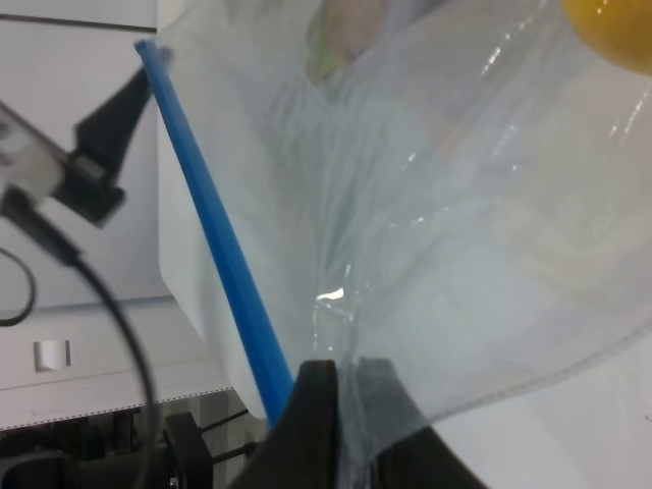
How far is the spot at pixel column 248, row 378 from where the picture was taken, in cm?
Relative to the camera, the spot at pixel column 248, row 378 sits at a depth of 57.7 centimeters.
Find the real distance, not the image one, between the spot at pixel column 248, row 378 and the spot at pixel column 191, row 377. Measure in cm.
From the spot at pixel column 248, row 378 to the spot at pixel column 191, row 377 it is 99.4 centimeters.
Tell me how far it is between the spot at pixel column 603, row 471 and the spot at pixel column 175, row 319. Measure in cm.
The spot at pixel column 603, row 471 and the spot at pixel column 175, row 319 are 138.9 centimeters apart.
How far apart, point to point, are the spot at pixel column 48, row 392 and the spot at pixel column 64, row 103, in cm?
As the crow flies, the spot at pixel column 48, row 392 to the spot at pixel column 64, row 103 is 87.6 centimeters.
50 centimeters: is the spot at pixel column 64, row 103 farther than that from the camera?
yes
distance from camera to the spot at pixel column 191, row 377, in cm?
The scene depth at the spot at pixel column 191, row 377 is 151.6 centimeters.
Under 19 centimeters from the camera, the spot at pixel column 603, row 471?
yes
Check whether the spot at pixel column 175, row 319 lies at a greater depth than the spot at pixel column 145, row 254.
yes
